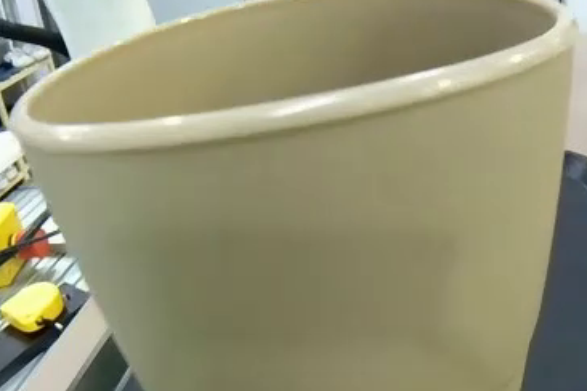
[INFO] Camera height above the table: 7 inches
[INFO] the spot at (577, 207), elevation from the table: 0 inches
